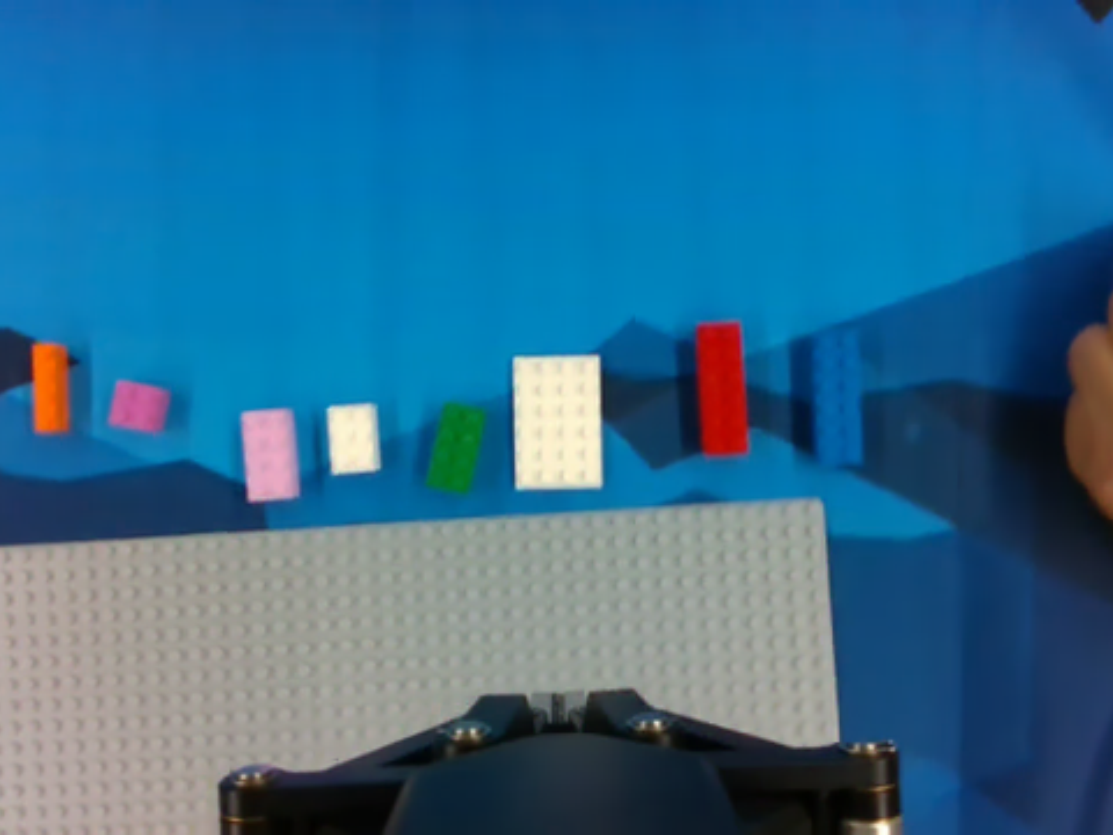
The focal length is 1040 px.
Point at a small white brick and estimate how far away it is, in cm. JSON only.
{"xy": [353, 437], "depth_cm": 38.4}
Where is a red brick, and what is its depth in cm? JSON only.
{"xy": [719, 386], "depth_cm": 38.0}
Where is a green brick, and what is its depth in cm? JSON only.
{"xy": [455, 448], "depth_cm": 38.2}
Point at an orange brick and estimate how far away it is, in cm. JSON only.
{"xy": [52, 386], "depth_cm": 38.7}
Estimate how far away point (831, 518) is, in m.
0.39
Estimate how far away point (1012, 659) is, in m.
0.39
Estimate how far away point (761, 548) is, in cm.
38.8
